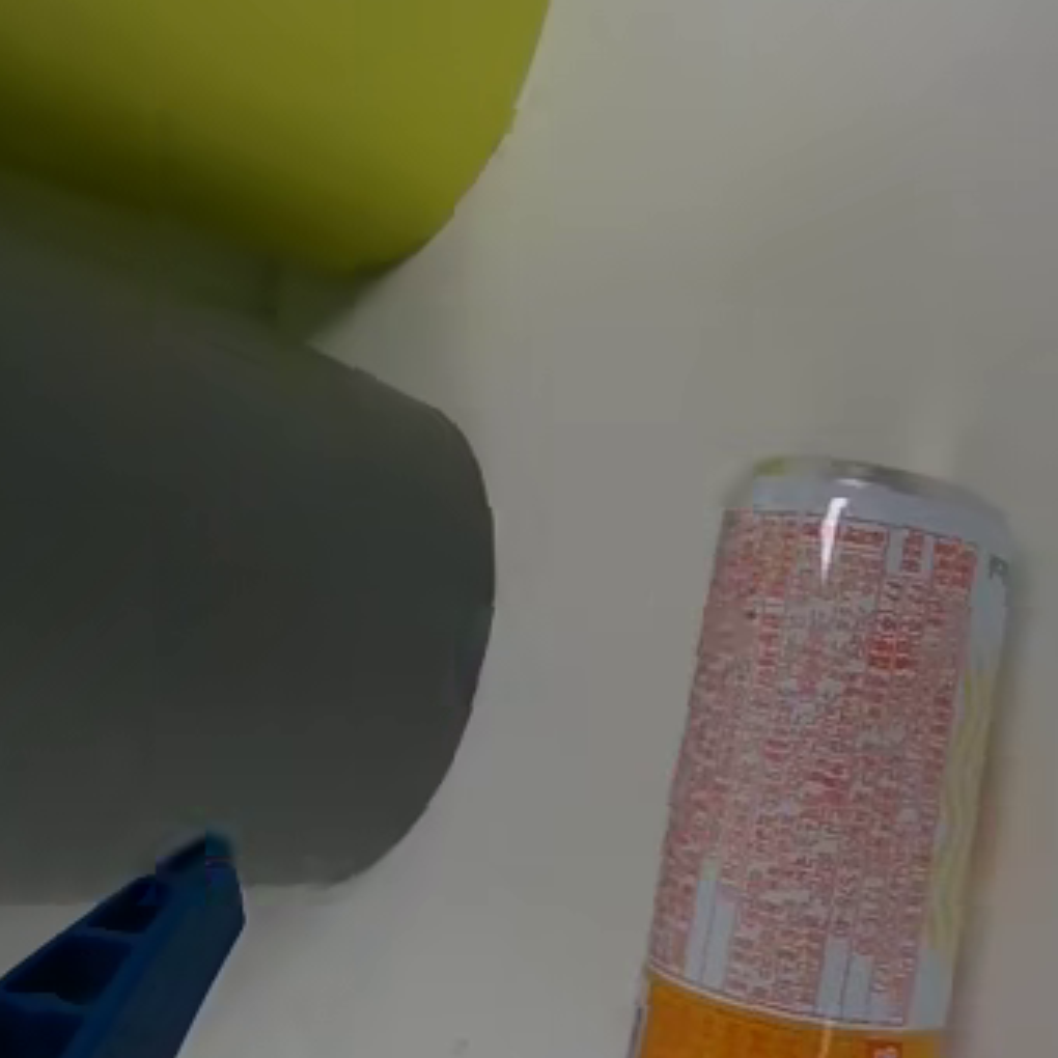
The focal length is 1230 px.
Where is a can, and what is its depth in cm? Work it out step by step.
Pixel: (807, 897)
Edge pixels: (660, 870), (963, 921)
Size in the image = sqrt((963 - 660)^2 + (921 - 870)^2) = 307 px
Physical size ≈ 5.0 cm
Distance = focal length * physical size / size in the image = 1230 * 5.0 / 307 = 20.0 cm
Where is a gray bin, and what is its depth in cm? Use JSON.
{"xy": [175, 586], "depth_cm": 27.7}
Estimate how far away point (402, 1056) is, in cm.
32.9
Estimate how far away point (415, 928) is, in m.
0.337
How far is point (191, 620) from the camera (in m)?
0.280
